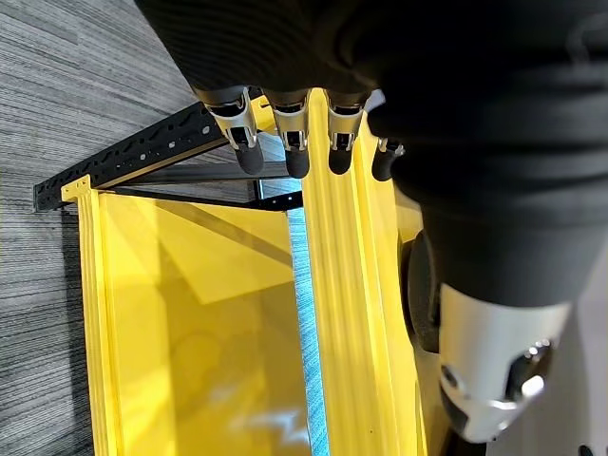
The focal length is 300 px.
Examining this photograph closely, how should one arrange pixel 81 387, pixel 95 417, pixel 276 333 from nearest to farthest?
pixel 95 417, pixel 81 387, pixel 276 333

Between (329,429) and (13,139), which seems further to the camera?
(13,139)

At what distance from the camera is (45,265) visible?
0.479 m

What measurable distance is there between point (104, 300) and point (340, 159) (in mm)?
374

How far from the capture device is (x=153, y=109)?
25.08 inches

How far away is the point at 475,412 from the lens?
74 mm

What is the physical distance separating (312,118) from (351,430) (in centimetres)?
22.9

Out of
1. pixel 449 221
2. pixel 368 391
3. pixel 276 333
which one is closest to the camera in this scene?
pixel 449 221

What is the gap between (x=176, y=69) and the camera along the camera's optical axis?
67.5 centimetres

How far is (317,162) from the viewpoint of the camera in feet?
0.741

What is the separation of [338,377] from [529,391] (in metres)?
0.159

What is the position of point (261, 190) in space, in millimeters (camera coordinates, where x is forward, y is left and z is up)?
(856, 139, 156)

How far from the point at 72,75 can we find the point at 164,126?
36.8 centimetres

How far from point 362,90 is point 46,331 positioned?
610 mm

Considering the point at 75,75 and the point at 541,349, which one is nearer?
the point at 541,349

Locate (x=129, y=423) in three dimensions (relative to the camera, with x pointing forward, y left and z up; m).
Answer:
(0.396, 0.240, -0.238)

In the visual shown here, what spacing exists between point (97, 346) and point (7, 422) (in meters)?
0.220

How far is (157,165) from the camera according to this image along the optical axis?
1.091 feet

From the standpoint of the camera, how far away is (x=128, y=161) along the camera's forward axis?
34.4cm

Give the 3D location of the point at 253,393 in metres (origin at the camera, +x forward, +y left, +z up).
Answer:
(0.597, 0.114, -0.300)

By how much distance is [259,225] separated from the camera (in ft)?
2.154

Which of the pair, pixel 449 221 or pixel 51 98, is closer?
pixel 449 221

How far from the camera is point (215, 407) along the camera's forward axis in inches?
20.25
